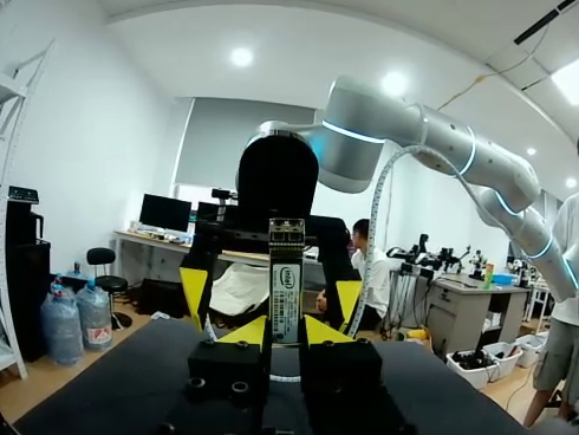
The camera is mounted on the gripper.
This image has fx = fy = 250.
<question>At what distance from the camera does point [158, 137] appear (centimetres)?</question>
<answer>282.1 cm</answer>
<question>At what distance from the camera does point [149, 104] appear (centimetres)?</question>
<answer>238.9 cm</answer>
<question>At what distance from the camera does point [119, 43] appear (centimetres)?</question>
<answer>146.4 cm</answer>
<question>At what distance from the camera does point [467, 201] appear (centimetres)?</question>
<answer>285.7 cm</answer>
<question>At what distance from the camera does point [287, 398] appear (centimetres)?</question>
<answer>30.5 cm</answer>
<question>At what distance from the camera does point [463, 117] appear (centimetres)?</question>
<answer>217.8 cm</answer>
